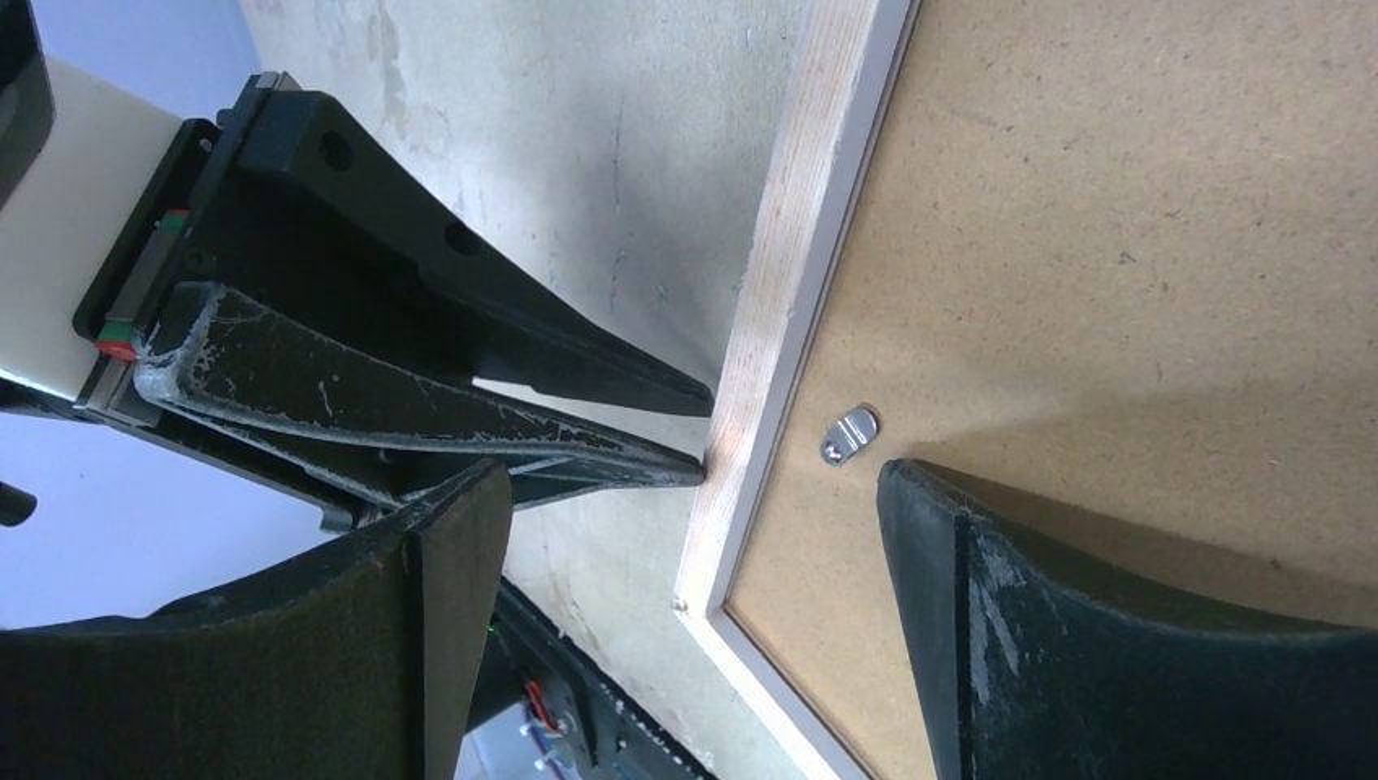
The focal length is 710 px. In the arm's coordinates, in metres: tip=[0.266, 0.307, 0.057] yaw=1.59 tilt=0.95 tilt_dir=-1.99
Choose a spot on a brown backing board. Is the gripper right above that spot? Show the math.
Brown backing board: pixel (1097, 325)
Where the gripper would land: (808, 420)
Offset right in the picture ≈ 0.055 m
Offset up in the picture ≈ 0.044 m
Picture right, in the arm's axes = (cos(yaw), sin(yaw)) = (cos(1.59), sin(1.59)) = (-0.019, 1.000)
Picture up, in the arm's axes = (-sin(yaw), cos(yaw)) = (-1.000, -0.019)
Move = offset right × picture right + offset up × picture up = 0.055 × (-0.019, 1.000) + 0.044 × (-1.000, -0.019) = (-0.045, 0.054) m
New position = tip + move = (0.266, 0.307) + (-0.045, 0.054) = (0.221, 0.361) m
Length of the move = √((-0.045)² + 0.054²) = 0.070 m
Lined up (within 0.02 m)? 0.070 ≥ 0.02, so no
